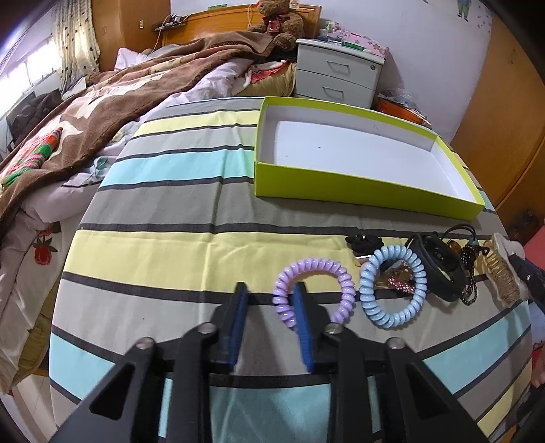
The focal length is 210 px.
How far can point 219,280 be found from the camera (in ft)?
0.432

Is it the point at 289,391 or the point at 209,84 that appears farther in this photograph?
the point at 209,84

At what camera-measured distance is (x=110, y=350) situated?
0.096m

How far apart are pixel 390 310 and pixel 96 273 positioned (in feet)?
0.748

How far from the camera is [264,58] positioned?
2.430ft

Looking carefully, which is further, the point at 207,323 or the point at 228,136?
the point at 228,136

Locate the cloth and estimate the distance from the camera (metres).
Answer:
(153,259), 0.136 metres

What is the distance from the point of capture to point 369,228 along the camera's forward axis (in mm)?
161

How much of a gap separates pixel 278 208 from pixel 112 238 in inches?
5.78

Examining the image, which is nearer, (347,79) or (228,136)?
(228,136)

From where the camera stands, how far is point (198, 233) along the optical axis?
0.493ft

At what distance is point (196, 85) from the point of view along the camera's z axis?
0.498 m

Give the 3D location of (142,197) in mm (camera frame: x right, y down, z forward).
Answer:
(-118, -35, 168)

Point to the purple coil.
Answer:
(315, 293)

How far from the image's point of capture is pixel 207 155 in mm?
202

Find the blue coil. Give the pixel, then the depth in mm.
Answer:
(393, 286), 134 mm

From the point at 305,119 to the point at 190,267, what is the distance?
0.232 m

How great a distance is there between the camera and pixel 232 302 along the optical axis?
9.9cm

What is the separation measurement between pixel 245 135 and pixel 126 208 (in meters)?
0.152

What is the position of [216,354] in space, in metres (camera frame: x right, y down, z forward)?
(-0.020, 0.046, 0.069)
